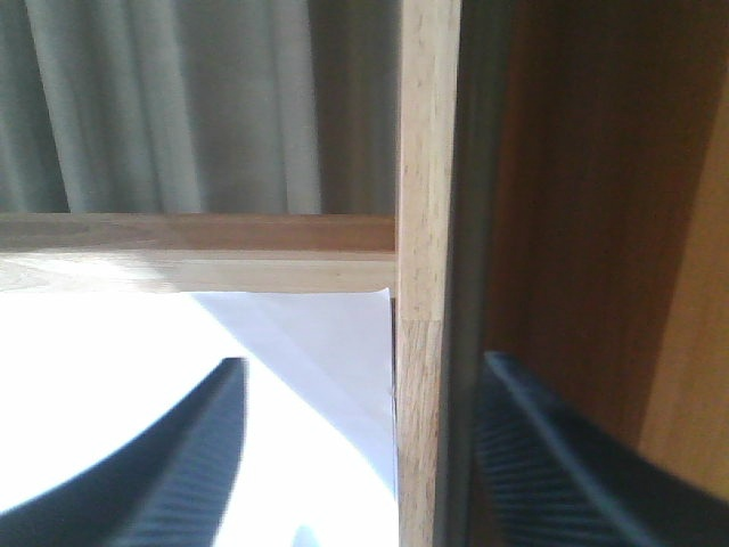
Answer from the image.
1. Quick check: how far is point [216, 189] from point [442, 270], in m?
0.456 m.
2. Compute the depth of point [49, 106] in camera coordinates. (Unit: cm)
57.1 cm.
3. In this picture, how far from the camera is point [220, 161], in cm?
58.9 cm.
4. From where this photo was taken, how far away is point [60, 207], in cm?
62.0 cm.
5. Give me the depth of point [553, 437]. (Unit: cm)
8.6 cm.
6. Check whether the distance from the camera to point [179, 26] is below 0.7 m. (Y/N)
Y.
